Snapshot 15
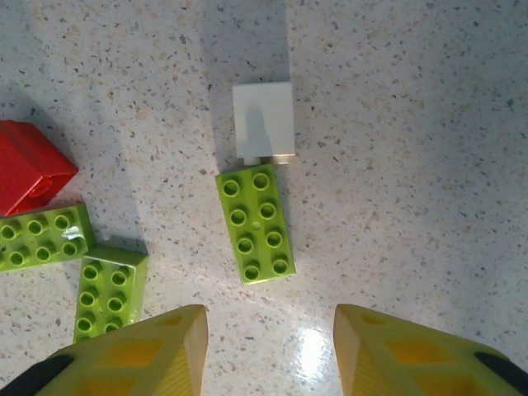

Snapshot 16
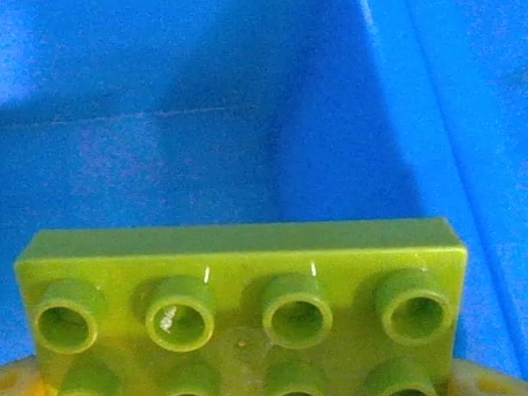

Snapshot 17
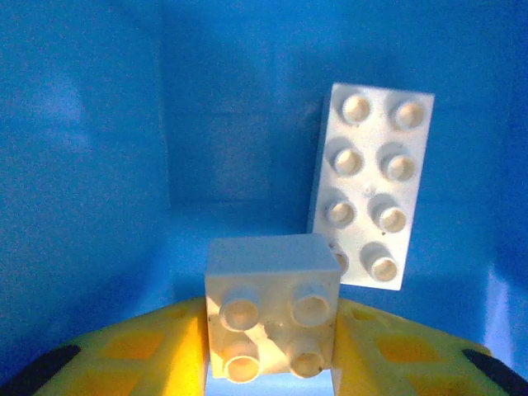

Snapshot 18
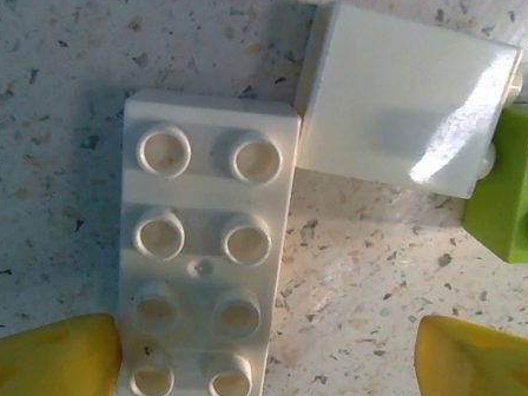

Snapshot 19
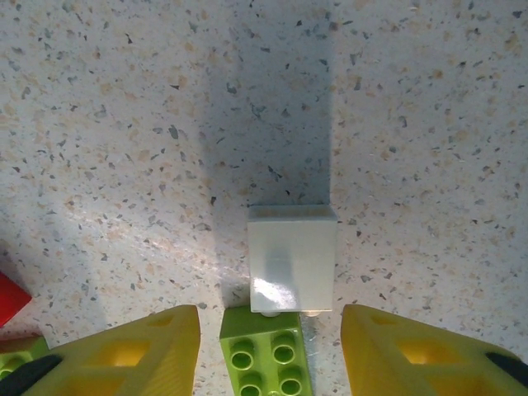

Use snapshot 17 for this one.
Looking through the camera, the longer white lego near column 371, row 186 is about 10.1 cm away.
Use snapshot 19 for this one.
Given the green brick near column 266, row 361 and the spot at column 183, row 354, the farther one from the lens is the green brick near column 266, row 361.
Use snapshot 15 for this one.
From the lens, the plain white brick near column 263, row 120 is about 17.1 cm away.
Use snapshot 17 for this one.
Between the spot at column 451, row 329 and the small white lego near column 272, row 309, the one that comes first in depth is the small white lego near column 272, row 309.
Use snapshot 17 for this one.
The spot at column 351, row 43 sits 11.5 cm from the camera.
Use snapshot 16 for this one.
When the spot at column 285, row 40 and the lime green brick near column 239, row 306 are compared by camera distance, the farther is the spot at column 285, row 40.
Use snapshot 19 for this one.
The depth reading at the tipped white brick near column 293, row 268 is 11.8 cm.
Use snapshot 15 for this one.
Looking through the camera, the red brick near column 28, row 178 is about 16.0 cm away.
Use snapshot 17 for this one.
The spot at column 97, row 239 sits 8.2 cm from the camera.
